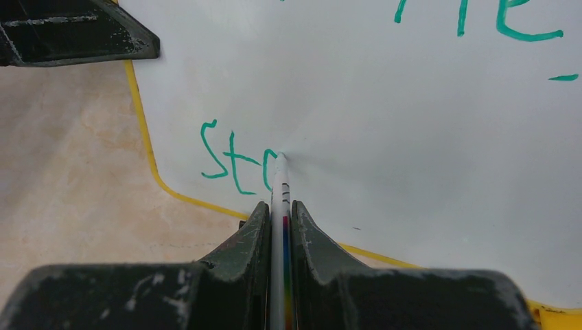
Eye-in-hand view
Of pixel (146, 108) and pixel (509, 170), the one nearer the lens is pixel (509, 170).
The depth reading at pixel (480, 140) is 16 centimetres.
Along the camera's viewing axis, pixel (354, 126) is 18 centimetres out.
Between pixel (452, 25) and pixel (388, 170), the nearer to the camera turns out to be pixel (452, 25).
